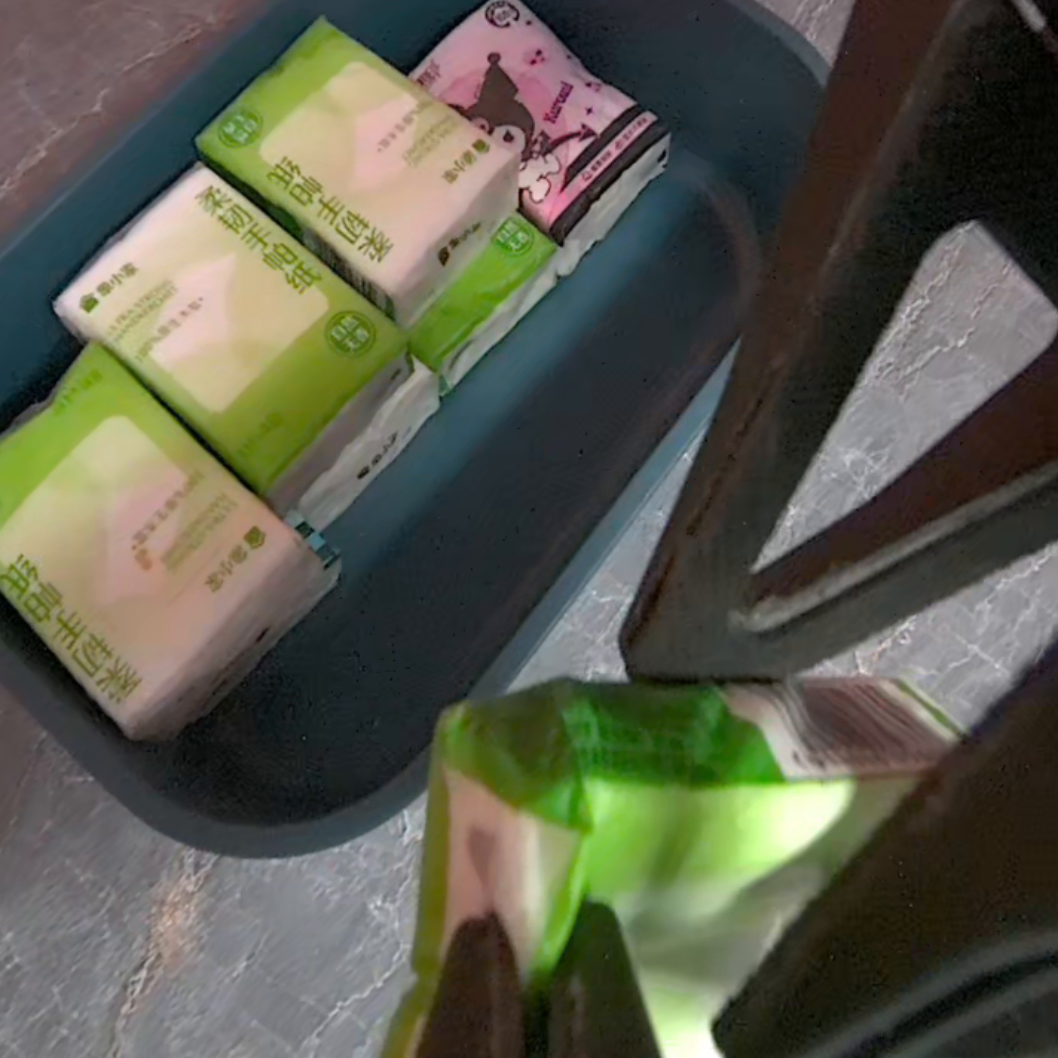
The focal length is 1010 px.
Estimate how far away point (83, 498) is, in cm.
23.0
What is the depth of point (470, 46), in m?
0.32
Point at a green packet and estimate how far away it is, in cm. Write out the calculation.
Location: (489, 299)
Opposite edges: (422, 362), (544, 236)
Apparent size = √((544 - 422)² + (362 - 236)²) = 175 px
Real size ≈ 5.0 cm
Distance = focal length · real size / apparent size = 1010 · 5.0 / 175 = 28.9 cm
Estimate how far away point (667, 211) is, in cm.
33.1
